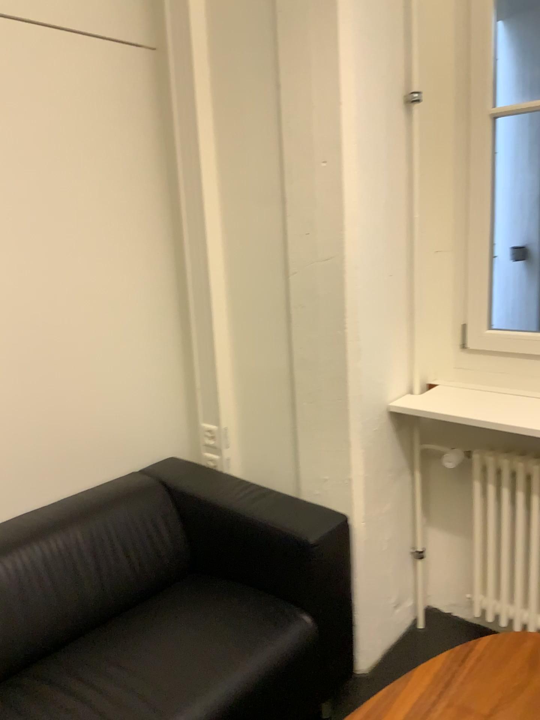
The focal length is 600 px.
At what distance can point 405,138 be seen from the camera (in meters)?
1.91

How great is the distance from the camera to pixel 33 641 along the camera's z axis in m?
1.62

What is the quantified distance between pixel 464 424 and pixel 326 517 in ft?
1.73

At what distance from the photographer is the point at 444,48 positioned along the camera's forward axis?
1970 millimetres

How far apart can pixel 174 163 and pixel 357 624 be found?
5.58 feet

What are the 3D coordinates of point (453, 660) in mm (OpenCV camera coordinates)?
(459, 770, 1497)

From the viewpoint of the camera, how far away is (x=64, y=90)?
1895mm

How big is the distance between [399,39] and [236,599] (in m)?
1.79

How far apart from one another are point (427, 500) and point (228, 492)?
0.75 meters

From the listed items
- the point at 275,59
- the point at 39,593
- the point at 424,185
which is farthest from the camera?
the point at 424,185

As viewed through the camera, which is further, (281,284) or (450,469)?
(450,469)

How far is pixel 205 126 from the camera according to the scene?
2.02m

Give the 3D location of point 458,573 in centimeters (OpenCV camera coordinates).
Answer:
(72, 84, 228)

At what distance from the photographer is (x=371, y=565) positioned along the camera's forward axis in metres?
1.97

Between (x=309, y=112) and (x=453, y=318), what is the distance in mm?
899

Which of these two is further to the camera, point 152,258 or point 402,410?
point 152,258

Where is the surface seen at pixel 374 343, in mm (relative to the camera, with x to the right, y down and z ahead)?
(326, -28, 1861)

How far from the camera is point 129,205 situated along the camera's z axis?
2117 mm

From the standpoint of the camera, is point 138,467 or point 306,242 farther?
point 138,467

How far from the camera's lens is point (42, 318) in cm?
191

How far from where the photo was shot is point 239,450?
229 cm

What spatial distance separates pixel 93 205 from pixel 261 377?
32.3 inches

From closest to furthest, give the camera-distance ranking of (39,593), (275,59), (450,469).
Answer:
(39,593), (275,59), (450,469)
